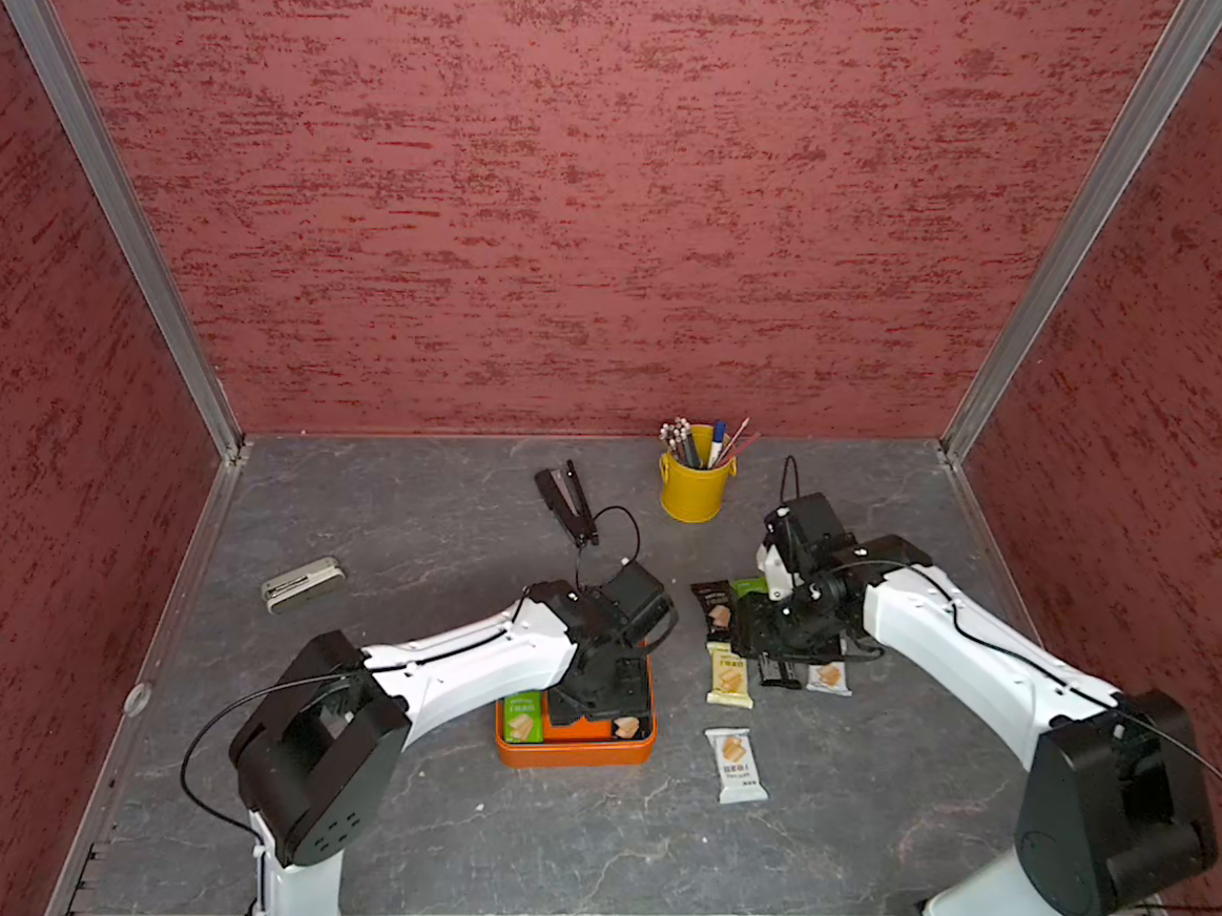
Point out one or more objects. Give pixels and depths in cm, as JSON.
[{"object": "white cookie pack bottom", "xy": [741, 779], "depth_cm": 87.6}, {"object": "pens in cup", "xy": [710, 443], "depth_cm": 109.4}, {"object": "yellow pen cup", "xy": [695, 496], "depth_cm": 110.9}]
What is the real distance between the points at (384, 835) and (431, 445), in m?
0.608
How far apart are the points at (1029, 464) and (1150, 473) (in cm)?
22.7
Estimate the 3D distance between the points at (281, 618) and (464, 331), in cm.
47.8
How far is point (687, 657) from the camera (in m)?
0.990
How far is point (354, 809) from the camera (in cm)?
49.2
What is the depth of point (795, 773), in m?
0.894
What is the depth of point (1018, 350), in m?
1.111
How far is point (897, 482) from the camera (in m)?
1.190
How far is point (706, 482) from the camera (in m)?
1.083
